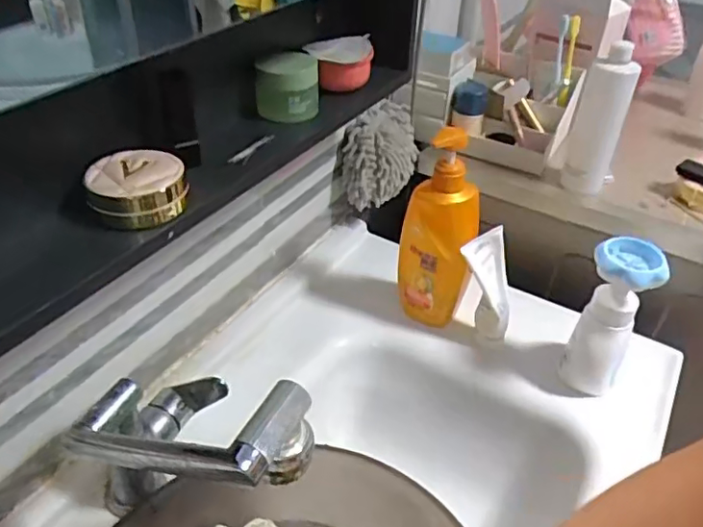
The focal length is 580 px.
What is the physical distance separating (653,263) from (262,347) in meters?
0.457

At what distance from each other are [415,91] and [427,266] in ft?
0.953

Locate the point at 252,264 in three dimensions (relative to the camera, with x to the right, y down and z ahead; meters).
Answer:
(-0.127, 0.002, 0.746)

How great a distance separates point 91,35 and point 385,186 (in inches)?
88.38

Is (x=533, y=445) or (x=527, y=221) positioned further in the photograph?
(x=527, y=221)

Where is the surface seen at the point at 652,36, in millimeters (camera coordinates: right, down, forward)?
(500, -378, 967)

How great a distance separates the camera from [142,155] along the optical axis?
45.7cm

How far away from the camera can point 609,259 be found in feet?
2.046

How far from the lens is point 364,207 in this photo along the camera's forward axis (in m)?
0.870

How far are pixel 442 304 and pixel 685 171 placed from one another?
1.274 feet

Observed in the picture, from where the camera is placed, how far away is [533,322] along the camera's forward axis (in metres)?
0.825

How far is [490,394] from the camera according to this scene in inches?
28.31

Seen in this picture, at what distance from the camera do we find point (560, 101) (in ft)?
2.932

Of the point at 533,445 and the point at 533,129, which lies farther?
the point at 533,129

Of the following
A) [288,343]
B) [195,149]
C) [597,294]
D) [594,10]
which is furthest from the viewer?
[594,10]

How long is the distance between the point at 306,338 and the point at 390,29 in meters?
0.383

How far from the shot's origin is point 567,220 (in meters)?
0.828

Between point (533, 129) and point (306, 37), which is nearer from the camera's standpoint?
point (306, 37)

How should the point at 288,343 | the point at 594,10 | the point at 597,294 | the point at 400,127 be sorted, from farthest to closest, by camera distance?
the point at 594,10 → the point at 400,127 → the point at 288,343 → the point at 597,294

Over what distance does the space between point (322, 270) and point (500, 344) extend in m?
0.267

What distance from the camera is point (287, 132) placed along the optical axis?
57.7cm

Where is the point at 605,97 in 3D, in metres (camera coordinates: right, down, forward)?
(0.328, -0.214, 0.752)

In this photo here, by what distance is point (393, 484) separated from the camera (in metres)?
0.548
